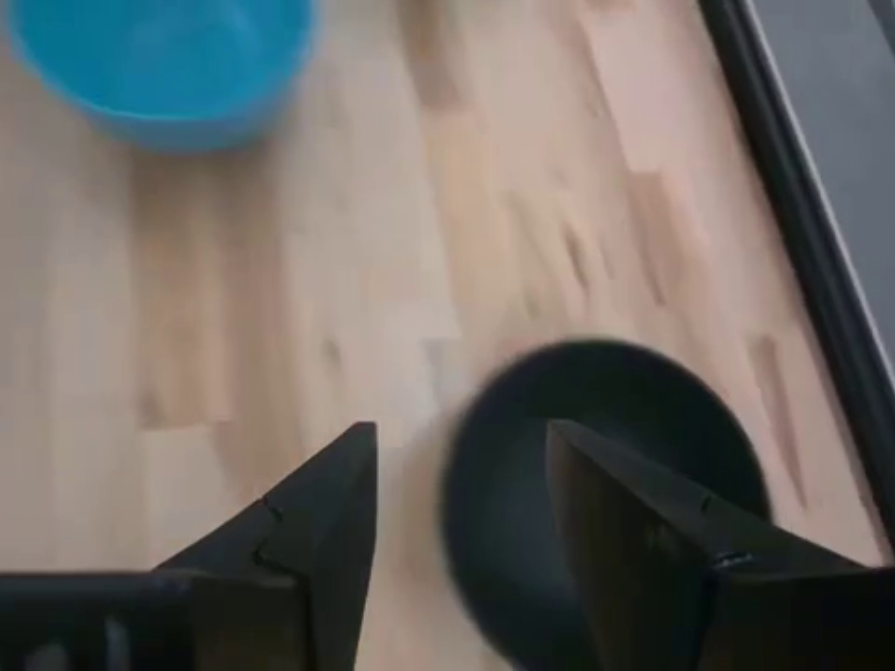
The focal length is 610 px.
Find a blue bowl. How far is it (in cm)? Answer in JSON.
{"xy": [176, 68], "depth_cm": 35.6}
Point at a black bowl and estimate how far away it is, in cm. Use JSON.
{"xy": [599, 383], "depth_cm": 30.1}
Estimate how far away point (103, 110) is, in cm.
27.0
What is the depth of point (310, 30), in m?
0.301
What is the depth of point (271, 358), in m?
0.328
